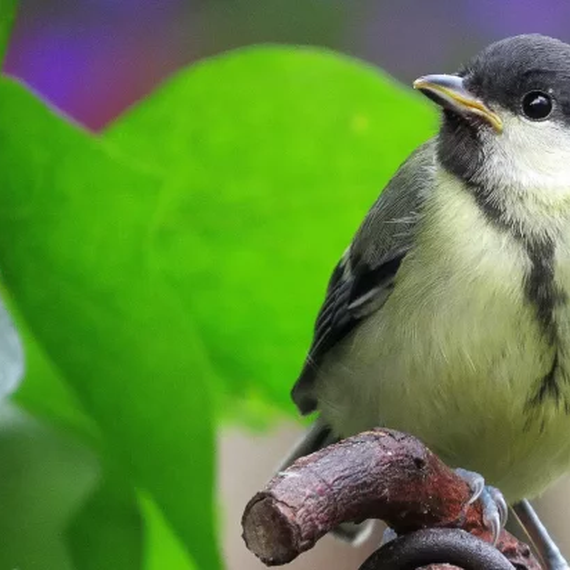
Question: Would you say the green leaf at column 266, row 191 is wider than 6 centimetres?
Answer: no

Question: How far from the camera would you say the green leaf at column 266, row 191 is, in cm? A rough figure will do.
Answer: 26 centimetres

